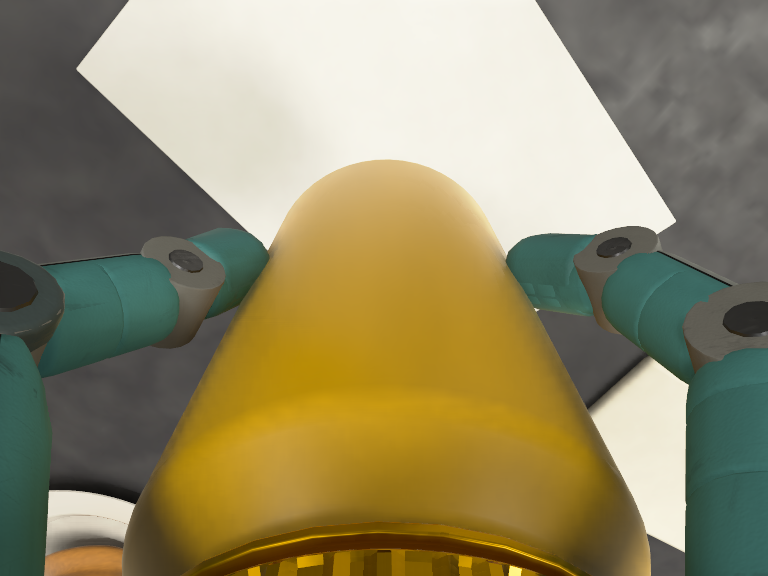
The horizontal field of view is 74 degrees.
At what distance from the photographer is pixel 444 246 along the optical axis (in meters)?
0.13

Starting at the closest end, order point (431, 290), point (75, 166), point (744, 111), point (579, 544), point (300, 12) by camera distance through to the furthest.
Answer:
point (579, 544) < point (431, 290) < point (300, 12) < point (744, 111) < point (75, 166)

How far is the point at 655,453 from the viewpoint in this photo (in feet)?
1.50

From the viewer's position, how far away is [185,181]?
14.21 inches

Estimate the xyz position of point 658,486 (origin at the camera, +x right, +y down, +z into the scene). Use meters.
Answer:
(0.257, 0.186, 0.479)

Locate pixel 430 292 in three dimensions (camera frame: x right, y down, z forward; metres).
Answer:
(0.009, 0.001, 0.102)

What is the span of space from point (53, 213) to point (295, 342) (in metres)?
0.37

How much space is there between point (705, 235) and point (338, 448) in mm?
387

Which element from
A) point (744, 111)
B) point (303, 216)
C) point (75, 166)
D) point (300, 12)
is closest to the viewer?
point (303, 216)

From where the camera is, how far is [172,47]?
31.6 cm

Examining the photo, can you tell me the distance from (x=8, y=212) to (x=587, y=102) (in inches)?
16.30

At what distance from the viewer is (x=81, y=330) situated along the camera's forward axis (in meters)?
0.09

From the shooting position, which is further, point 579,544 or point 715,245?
point 715,245

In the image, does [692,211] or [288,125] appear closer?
[288,125]

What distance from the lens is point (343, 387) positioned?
0.07 meters

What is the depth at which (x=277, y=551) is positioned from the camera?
0.06 meters

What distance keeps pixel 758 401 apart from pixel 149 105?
359mm

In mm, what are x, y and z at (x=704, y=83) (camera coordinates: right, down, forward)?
(201, -128, 320)

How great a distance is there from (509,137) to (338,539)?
1.039 ft

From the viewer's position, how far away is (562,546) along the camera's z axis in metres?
0.07

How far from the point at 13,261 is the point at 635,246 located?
12.9 cm

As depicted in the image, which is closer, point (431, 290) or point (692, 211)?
point (431, 290)

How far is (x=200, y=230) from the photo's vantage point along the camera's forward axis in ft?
1.24
